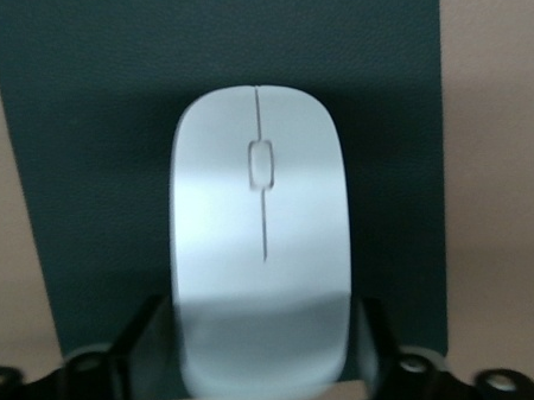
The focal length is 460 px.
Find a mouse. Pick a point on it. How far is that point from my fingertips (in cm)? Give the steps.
Where the fingertips would meet: at (263, 317), depth ~ 16.4 cm
Mouse: at (260, 254), depth ~ 12.8 cm
Forward = object depth - fingertip depth = 12.8 - 16.4 = -3.6 cm
Right of the fingertips ~ 0.2 cm
Down from the fingertips ~ -3.1 cm
Distance = sqrt(forward**2 + right**2 + down**2) = sqrt((-3.6)**2 + 0.2**2 + (-3.1)**2) = 4.8 cm
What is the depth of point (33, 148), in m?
0.171
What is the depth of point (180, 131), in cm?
13.1
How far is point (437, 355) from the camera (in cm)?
18.9
